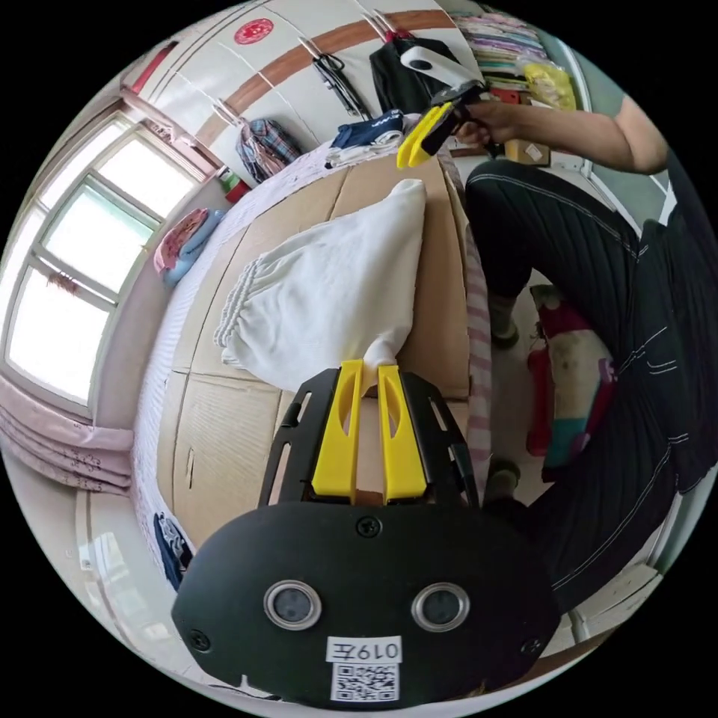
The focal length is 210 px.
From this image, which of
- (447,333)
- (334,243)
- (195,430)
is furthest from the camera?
(195,430)

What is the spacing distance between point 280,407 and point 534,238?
0.629m

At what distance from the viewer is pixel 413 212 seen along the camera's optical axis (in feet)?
1.039

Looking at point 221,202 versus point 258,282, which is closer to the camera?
point 258,282

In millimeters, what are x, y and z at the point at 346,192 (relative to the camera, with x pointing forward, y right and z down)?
(534, -48, -540)

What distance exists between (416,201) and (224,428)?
67.7cm

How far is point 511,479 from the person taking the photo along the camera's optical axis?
682 millimetres

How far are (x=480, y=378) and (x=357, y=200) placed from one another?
0.553 metres

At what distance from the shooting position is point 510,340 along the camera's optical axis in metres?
0.883

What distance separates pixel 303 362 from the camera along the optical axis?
1.022 ft

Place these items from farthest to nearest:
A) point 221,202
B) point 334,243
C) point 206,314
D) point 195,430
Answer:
point 221,202 > point 206,314 > point 195,430 > point 334,243

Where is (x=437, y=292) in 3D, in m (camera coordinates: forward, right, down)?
(0.307, 0.118, -0.113)

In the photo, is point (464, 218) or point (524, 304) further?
point (524, 304)

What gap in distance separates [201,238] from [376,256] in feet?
7.421

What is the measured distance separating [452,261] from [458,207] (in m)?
0.165

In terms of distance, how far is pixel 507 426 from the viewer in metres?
0.812

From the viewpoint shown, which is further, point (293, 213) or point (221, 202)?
point (221, 202)

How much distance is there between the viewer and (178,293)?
1459 mm

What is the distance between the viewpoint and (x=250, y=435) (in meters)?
0.403

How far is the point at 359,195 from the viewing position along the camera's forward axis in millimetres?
495

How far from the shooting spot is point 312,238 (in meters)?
0.416

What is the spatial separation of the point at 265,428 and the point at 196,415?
1.327ft

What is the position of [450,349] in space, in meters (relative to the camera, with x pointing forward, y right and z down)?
(0.275, 0.122, -0.020)
